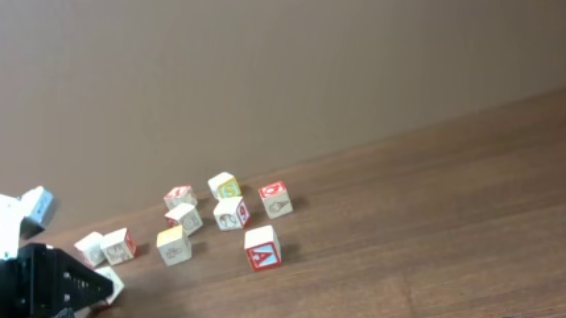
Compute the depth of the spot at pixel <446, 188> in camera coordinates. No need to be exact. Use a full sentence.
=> The distance between the lens and the spot at pixel <446, 188> is 46 cm.
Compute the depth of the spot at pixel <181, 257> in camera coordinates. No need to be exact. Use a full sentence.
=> The distance between the lens and the spot at pixel <181, 257> is 48 cm.
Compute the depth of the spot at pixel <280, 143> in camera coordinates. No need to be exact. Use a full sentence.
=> The distance between the lens and the spot at pixel <280, 143> is 62 cm.
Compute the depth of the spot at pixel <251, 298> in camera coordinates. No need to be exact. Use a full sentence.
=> The distance between the lens and the spot at pixel <251, 298> is 39 cm.
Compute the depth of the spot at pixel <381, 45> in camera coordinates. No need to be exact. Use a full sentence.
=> The distance between the lens and the spot at pixel <381, 45> is 57 cm.
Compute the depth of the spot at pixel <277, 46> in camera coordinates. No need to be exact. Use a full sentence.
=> The distance between the lens and the spot at pixel <277, 46> is 57 cm.
